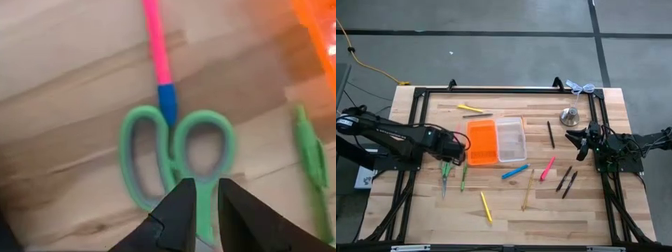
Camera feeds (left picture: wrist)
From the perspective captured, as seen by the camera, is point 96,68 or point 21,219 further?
point 21,219

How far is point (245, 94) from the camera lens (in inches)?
7.64

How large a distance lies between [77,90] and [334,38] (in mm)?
163

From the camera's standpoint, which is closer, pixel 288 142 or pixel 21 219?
pixel 288 142

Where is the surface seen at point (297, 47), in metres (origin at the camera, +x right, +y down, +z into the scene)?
(0.081, -0.049, 0.187)

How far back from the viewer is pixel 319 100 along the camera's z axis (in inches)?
7.52

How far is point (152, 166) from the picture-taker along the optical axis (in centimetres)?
20.6

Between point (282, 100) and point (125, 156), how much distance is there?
0.110m

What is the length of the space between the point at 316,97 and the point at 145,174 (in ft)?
0.408

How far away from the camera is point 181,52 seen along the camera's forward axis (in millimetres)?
192

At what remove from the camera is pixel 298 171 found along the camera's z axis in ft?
0.653

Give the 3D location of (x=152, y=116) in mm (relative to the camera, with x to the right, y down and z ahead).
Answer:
(-10, -6, 197)

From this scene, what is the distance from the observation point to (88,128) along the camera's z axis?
0.670ft

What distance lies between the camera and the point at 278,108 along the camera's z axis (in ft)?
0.636

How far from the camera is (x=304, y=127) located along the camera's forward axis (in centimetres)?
19.0

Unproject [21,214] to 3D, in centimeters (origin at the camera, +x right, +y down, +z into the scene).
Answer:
(-10.5, 6.4, 21.8)

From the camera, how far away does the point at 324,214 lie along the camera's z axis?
20.1cm

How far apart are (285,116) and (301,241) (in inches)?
5.78

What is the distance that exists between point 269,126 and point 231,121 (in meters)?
0.025

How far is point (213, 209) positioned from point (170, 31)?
12.3 cm

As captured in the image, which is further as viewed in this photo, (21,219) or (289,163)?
(21,219)
